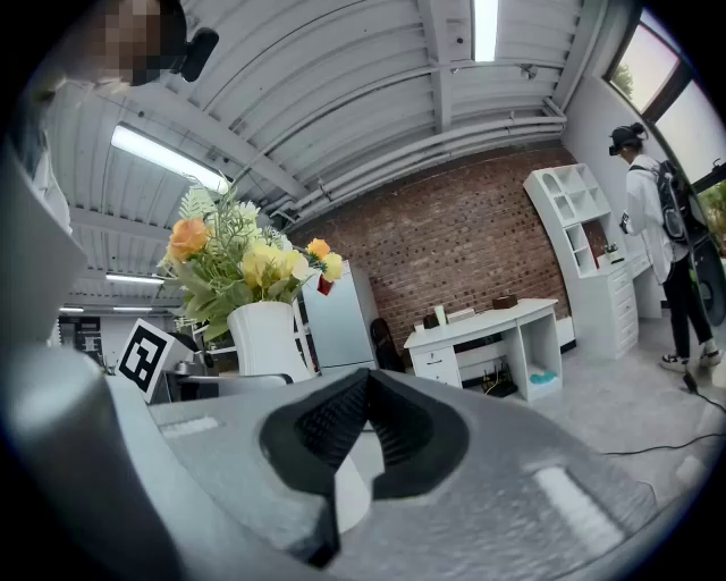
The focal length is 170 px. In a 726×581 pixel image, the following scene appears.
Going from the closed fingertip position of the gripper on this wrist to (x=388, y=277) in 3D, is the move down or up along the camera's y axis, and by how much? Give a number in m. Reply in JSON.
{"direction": "up", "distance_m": 0.171}

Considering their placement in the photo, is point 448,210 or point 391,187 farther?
point 391,187

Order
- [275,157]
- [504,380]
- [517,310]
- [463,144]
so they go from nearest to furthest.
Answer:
[517,310] < [504,380] < [463,144] < [275,157]

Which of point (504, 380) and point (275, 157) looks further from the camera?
point (275, 157)

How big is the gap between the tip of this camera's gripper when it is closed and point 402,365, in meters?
1.782

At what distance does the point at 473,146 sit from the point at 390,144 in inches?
39.03

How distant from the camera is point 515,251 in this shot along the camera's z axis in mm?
1441

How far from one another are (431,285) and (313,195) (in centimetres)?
169.8

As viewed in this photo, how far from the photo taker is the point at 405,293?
1.850m

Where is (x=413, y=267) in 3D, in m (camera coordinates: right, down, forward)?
(0.527, -0.225, 1.831)

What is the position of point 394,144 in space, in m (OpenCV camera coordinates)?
(0.355, -1.762, 1.740)

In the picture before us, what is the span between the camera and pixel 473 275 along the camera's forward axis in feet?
5.258

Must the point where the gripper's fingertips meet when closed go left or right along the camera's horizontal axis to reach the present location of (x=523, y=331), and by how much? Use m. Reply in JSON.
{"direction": "right", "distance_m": 1.178}

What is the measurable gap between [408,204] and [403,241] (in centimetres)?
45.6

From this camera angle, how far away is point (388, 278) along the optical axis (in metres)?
1.923

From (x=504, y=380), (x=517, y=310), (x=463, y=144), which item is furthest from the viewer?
(x=463, y=144)

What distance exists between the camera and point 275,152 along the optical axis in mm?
1516

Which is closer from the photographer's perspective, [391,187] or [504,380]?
[504,380]

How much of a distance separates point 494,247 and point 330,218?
80.11 inches

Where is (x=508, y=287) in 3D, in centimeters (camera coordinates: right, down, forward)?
(146.8, -0.2, 146.0)

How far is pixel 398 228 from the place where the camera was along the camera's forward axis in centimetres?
190.9

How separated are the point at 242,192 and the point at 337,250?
1.561 metres

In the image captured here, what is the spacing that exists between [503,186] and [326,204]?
2148 mm

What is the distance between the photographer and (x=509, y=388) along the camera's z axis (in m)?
1.109

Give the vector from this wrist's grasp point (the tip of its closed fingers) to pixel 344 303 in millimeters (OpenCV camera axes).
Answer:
(-167, 77, 1300)

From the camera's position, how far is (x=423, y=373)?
1229 millimetres

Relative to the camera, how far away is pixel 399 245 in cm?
189.5
